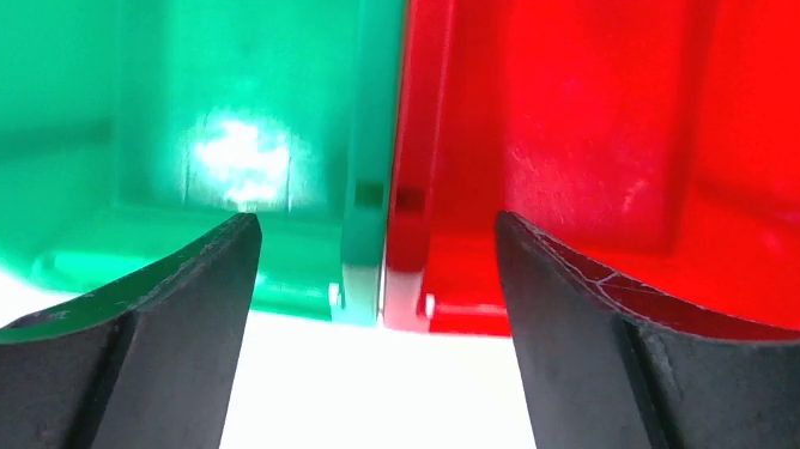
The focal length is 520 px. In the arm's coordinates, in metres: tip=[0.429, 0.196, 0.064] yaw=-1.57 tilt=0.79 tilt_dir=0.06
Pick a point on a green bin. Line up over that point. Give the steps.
Green bin: pixel (114, 54)
Spot straight below the gripper: (373, 221)
Gap right in the image ≈ -0.100 m
Gap up in the image ≈ 0.053 m
Image right, in the arm's axes = (cos(yaw), sin(yaw)) = (cos(-1.57), sin(-1.57)) = (0.001, -1.000)
Image up, in the arm's axes = (-sin(yaw), cos(yaw)) = (1.000, 0.001)
Move = gap right × image right + gap up × image up = -0.100 × (0.001, -1.000) + 0.053 × (1.000, 0.001) = (0.053, 0.100) m
New position = tip + move = (0.429, 0.196) + (0.053, 0.100) = (0.482, 0.296) m
Length of the move = √(0.053² + 0.100²) = 0.113 m
Lined up already (within 0.02 m)? 0.113 ≥ 0.02, so no
